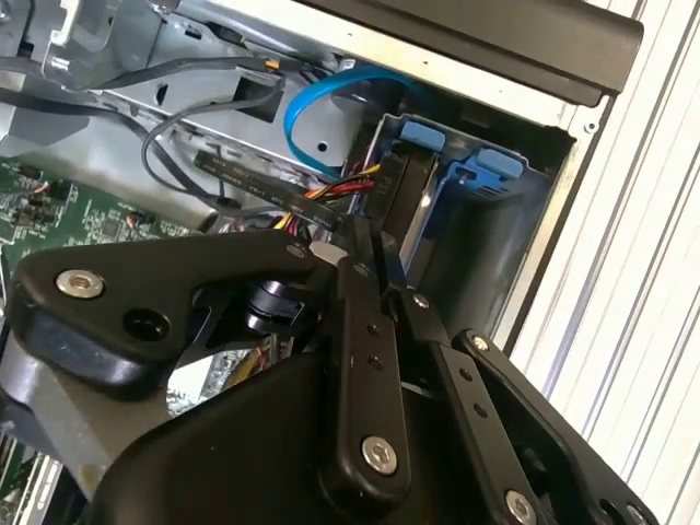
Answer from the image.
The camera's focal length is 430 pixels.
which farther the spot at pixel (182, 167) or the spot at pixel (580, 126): the spot at pixel (182, 167)
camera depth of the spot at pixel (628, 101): 32.4 centimetres
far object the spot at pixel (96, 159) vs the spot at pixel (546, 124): the spot at pixel (96, 159)
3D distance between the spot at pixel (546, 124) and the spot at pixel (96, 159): 31.3 centimetres
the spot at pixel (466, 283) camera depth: 24.0 centimetres
